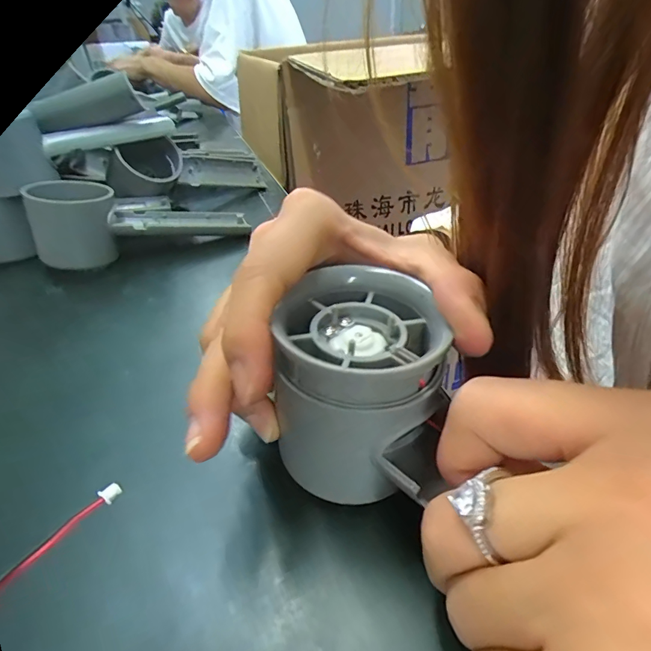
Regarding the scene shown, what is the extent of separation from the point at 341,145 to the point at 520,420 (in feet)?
1.430

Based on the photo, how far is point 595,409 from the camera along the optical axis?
0.280 ft

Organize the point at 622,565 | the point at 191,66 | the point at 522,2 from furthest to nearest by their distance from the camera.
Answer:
the point at 191,66, the point at 522,2, the point at 622,565

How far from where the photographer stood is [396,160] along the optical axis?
493 mm

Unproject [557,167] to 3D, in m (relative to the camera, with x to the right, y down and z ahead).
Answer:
(0.069, -0.047, 0.125)

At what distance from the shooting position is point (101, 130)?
0.343 metres

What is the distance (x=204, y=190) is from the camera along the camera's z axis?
1.439 ft

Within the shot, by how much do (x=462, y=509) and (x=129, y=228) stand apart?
308 mm

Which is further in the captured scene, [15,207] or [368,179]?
[368,179]

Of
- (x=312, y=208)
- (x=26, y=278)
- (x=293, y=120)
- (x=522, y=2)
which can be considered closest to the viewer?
(x=522, y=2)

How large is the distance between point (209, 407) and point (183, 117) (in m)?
0.896

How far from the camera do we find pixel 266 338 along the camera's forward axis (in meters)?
0.115

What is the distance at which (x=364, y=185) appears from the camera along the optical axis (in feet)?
1.646

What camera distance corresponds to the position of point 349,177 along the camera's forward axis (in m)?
0.492

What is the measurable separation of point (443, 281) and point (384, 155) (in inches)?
15.99

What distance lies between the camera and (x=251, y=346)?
0.371 ft

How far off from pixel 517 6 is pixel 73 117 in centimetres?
36.6

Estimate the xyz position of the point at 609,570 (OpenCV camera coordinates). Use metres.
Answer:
(0.042, 0.036, 0.062)

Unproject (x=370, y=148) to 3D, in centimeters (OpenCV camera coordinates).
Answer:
(5.2, -20.3, 48.3)

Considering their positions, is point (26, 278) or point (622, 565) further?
point (26, 278)

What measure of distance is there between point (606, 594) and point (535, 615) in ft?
0.044

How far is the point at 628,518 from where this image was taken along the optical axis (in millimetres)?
64

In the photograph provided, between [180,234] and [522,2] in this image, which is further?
[180,234]
